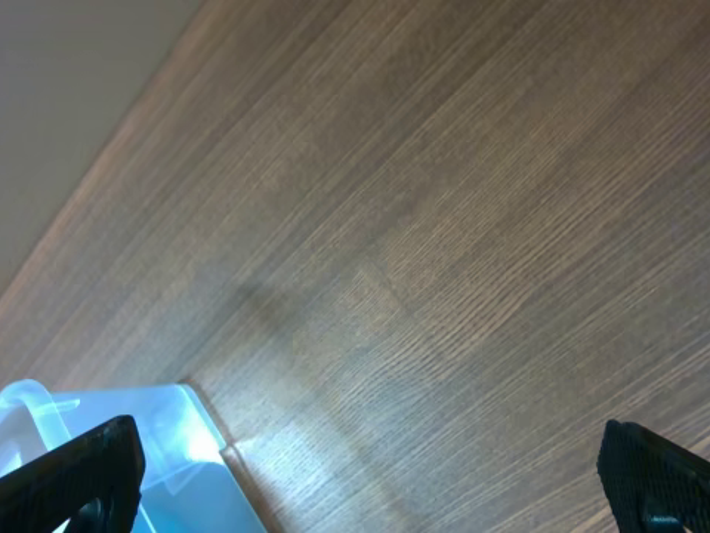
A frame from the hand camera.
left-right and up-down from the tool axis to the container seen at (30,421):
left 0.234 m, then down 0.153 m
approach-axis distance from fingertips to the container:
0.169 m
